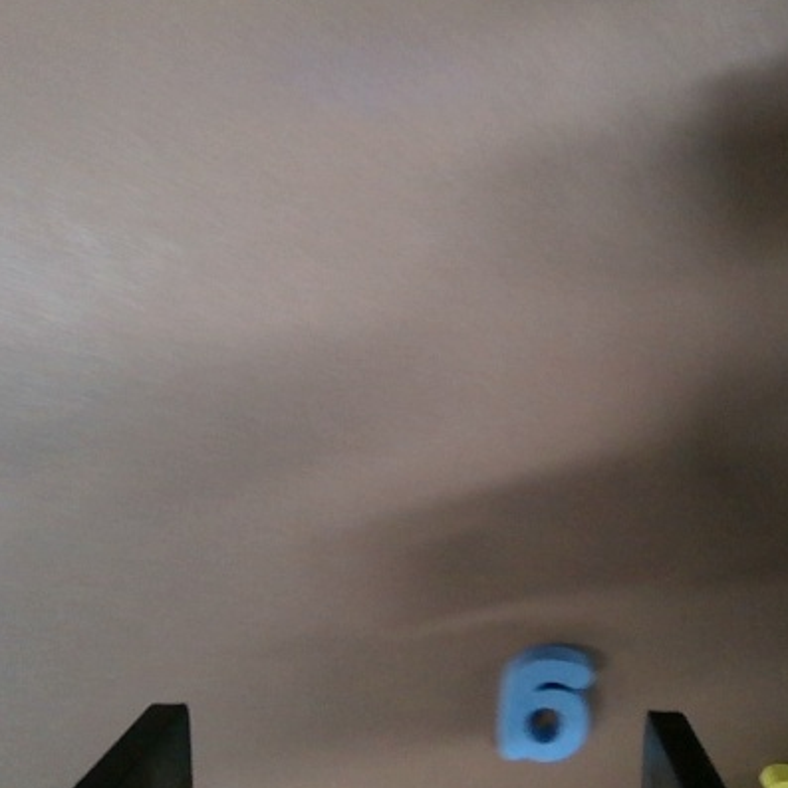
**Question:** My fingers vs the blue g-like letter: how far apart, left to right?
**Answer:** Right: 3.2 cm

**Question:** What's the forward offset of the blue g-like letter from the fingertips along the tool axis?
**Answer:** 4.5 cm

